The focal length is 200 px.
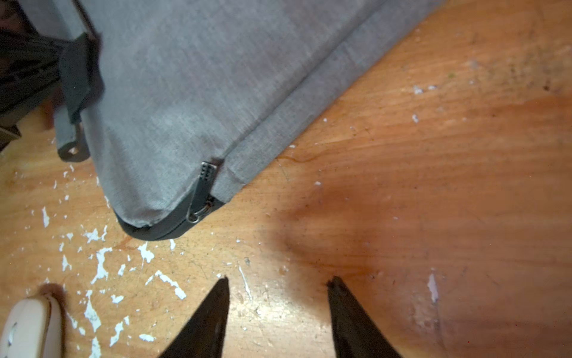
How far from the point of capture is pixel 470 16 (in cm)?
10.5

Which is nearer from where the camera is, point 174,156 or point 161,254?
point 174,156

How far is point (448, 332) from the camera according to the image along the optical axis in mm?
98

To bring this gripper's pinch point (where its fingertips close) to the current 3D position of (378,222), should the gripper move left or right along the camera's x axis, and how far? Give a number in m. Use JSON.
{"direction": "right", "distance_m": 0.053}

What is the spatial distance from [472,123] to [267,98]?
0.10m

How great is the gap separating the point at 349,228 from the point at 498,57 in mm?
110

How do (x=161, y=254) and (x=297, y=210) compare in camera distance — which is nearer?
(x=297, y=210)

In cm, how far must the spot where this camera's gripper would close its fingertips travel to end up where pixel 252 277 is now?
4.2

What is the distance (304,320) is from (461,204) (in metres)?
0.10

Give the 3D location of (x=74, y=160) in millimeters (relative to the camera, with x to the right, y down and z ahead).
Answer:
(-197, -15, 190)

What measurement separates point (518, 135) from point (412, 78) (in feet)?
0.18

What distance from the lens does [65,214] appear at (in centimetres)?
19.7

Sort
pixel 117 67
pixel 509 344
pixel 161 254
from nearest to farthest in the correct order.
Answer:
pixel 509 344, pixel 117 67, pixel 161 254

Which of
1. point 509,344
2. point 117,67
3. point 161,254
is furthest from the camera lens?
point 161,254

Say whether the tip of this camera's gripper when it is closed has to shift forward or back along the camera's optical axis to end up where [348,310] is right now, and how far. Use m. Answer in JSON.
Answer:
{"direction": "back", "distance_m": 0.022}

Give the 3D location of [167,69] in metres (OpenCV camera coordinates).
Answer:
(-0.066, -0.058, 0.116)

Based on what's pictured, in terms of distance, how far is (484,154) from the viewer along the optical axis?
99 millimetres

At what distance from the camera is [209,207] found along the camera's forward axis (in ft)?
0.40

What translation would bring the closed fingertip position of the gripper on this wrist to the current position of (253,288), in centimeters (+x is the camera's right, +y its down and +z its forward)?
(-1.9, 1.7, 3.5)

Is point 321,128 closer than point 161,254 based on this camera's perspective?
Yes

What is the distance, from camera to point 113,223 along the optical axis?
6.89 inches

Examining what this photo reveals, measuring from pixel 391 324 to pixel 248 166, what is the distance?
110 mm

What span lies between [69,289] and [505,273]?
1.051 feet

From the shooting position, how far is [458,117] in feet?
0.34

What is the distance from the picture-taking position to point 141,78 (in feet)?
0.41

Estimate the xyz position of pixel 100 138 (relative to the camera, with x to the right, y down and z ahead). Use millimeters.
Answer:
(-133, -26, 147)

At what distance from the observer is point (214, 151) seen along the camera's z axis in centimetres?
11.5
